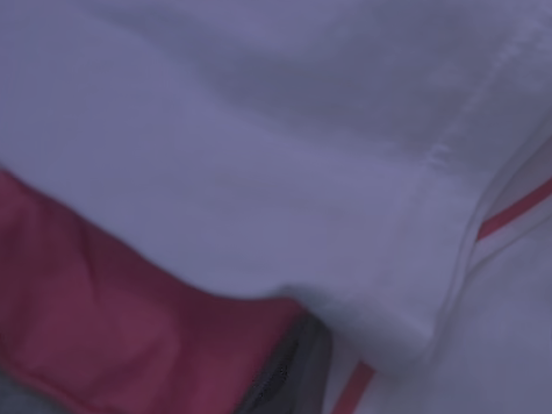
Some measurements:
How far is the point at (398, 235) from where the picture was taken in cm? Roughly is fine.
11 cm.

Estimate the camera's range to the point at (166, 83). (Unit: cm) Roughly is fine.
12 cm.

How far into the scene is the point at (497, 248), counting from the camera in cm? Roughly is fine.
13 cm.

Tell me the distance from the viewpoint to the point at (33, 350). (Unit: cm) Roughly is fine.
9 cm.

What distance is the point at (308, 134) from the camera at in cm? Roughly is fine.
12 cm.

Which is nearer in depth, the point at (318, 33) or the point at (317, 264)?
The point at (317, 264).

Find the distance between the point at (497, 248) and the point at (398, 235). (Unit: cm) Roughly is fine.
3 cm.

